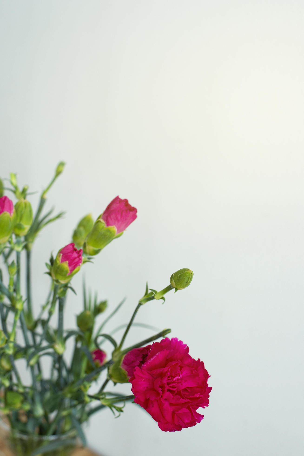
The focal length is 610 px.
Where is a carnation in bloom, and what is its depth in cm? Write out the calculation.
Location: (171, 386)
Endpoints: (160, 341), (182, 428)
Size in pixels = sqrt((182 - 160)**2 + (428 - 341)**2) = 90 px
Physical size ~ 4.7 cm
Depth = focal length * physical size / size in pixels = 610 * 4.7 / 90 = 31.9 cm
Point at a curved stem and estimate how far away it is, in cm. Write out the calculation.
Location: (129, 325)
Endpoints: (118, 349), (139, 303)
Size in pixels = sqrt((139 - 118)**2 + (349 - 303)**2) = 51 px
Physical size ~ 2.8 cm
Depth = focal length * physical size / size in pixels = 610 * 2.8 / 51 = 33.5 cm
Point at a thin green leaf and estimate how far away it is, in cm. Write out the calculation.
Location: (110, 316)
Endpoints: (96, 334), (126, 297)
Size in pixels = sqrt((126 - 96)**2 + (334 - 297)**2) = 48 px
Physical size ~ 3.2 cm
Depth = focal length * physical size / size in pixels = 610 * 3.2 / 48 = 40.7 cm
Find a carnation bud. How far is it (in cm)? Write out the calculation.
Location: (110, 225)
Endpoints: (85, 252), (128, 203)
Size in pixels = sqrt((128 - 85)**2 + (252 - 203)**2) = 65 px
Physical size ~ 3.9 cm
Depth = focal length * physical size / size in pixels = 610 * 3.9 / 65 = 36.6 cm
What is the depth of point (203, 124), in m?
0.444
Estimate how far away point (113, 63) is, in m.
0.479
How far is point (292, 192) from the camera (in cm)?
41.4
